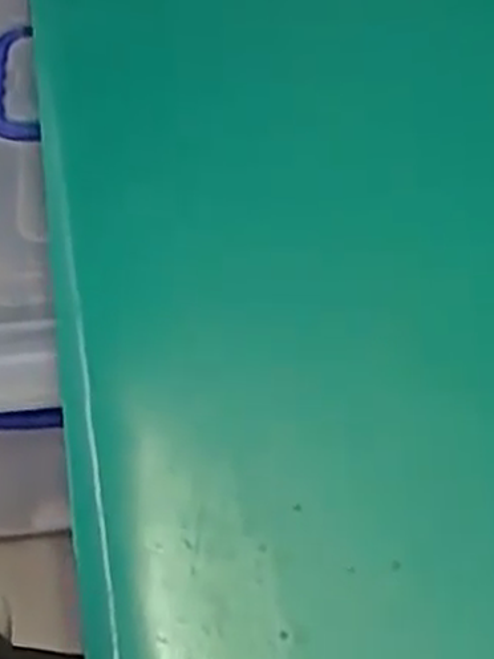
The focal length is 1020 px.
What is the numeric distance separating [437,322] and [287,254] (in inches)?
4.71

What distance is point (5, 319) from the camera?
76.2cm

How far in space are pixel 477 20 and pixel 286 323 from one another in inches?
12.70

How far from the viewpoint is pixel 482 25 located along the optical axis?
50.0 centimetres

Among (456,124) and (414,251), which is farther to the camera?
(414,251)

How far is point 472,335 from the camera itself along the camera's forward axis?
68.9 cm

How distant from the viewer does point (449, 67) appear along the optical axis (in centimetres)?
54.6

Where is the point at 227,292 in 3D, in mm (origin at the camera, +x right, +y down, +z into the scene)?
(-15, -28, 787)

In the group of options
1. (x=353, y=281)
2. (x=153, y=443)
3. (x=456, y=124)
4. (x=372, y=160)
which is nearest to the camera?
(x=456, y=124)

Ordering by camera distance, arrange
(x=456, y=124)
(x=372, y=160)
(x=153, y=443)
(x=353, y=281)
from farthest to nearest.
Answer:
(x=153, y=443), (x=353, y=281), (x=372, y=160), (x=456, y=124)

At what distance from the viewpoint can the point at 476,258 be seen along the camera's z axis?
0.657 m

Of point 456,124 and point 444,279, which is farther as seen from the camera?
point 444,279

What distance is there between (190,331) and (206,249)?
0.214 feet

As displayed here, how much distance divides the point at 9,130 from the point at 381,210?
36.5 centimetres

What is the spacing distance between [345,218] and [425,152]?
10.0 centimetres

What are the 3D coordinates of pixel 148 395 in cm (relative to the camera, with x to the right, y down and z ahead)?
(-7.9, 5.2, 81.8)

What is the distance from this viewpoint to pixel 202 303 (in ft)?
2.564

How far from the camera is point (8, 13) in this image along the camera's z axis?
1014mm

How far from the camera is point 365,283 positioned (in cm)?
72.9

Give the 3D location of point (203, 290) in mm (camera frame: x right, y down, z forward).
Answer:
(-33, -31, 789)

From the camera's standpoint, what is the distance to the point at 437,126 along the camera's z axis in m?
0.593

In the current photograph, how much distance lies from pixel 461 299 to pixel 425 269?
0.030 m

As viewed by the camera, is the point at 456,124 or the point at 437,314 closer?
the point at 456,124
